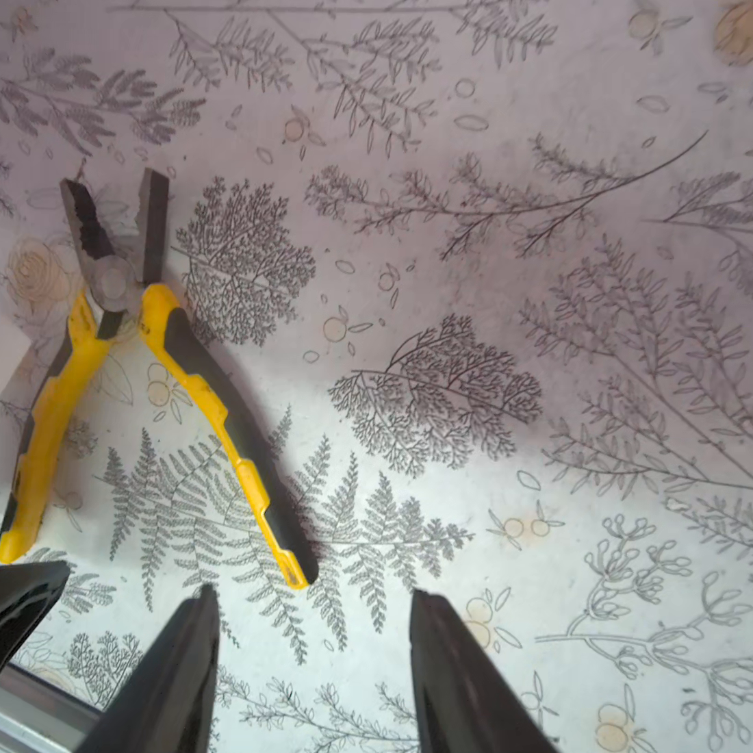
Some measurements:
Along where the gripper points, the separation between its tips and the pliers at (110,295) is 110 millimetres.
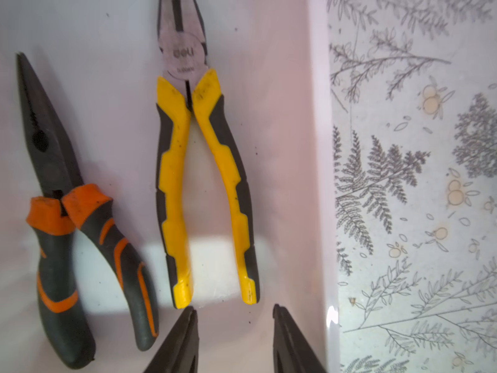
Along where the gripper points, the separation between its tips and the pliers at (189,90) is 50 millimetres.
